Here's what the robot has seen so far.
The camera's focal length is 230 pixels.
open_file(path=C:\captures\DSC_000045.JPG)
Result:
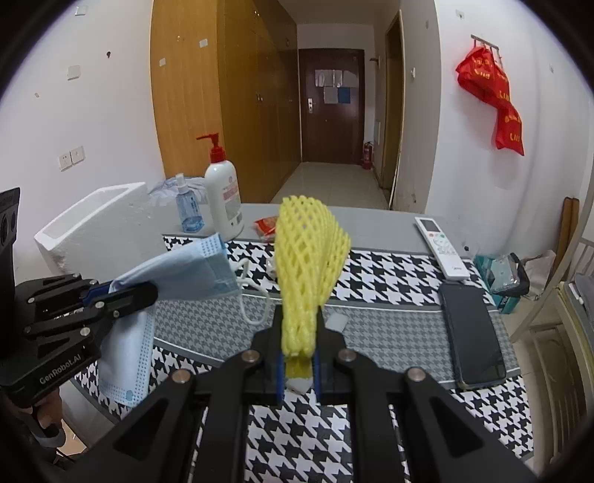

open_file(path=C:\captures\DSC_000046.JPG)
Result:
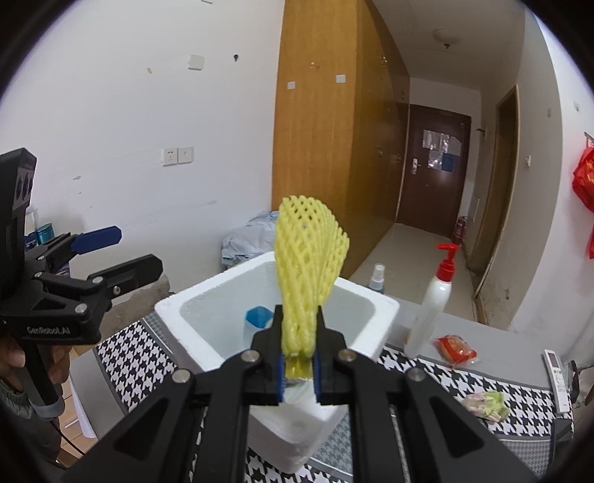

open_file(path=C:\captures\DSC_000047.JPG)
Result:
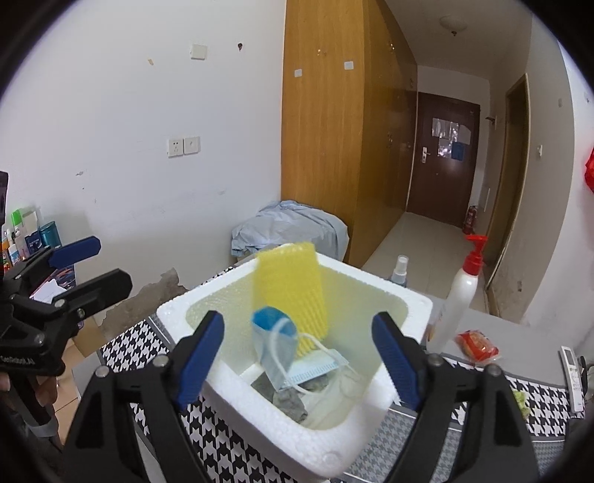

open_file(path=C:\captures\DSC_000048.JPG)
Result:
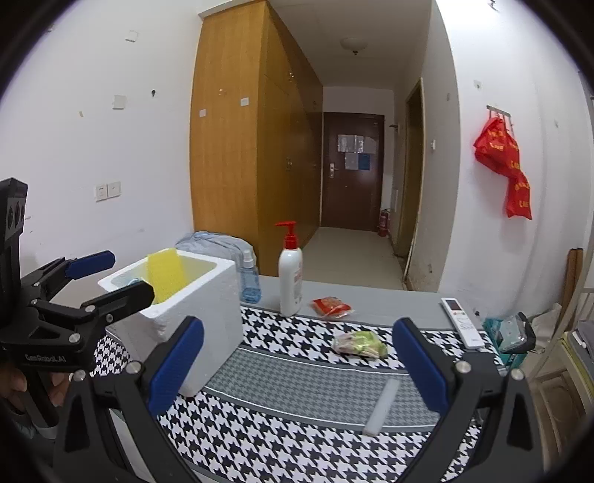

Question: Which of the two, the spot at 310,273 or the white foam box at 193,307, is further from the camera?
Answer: The spot at 310,273.

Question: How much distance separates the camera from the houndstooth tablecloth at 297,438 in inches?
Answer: Roughly 9 inches.

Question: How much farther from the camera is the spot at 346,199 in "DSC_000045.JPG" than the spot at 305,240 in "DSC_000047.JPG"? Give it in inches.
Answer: 47 inches.

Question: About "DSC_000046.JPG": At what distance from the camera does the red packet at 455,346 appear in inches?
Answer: Roughly 12 inches.

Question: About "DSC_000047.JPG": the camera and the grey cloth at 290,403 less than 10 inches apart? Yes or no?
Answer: Yes.

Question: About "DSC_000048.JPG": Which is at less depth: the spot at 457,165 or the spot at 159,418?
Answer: The spot at 159,418.

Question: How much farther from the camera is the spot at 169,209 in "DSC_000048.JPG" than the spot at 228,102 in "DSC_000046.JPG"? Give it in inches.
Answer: 14 inches.

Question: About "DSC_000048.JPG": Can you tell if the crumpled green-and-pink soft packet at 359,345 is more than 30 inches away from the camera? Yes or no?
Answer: No.

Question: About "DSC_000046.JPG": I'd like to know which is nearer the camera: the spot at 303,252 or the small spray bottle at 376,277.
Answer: The spot at 303,252.

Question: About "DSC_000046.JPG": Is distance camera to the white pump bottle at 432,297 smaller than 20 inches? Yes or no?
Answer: Yes.

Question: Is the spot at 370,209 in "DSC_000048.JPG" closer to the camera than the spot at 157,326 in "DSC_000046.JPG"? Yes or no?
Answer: No.

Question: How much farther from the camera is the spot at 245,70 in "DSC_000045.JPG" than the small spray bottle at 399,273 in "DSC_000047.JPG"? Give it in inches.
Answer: 39 inches.

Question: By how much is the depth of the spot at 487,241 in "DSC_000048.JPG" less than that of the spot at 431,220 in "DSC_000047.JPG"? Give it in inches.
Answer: 83 inches.

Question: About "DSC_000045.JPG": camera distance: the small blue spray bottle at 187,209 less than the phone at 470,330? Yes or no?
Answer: No.

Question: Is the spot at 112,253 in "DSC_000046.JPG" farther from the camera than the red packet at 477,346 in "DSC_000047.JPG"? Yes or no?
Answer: Yes.

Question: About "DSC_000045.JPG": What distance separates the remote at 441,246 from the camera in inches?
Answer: Roughly 14 inches.

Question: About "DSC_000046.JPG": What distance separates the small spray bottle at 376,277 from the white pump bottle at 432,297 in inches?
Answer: Roughly 4 inches.

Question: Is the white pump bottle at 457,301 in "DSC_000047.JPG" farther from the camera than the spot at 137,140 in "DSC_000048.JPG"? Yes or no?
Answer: No.

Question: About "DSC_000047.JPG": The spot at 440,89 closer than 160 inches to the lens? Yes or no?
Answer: Yes.

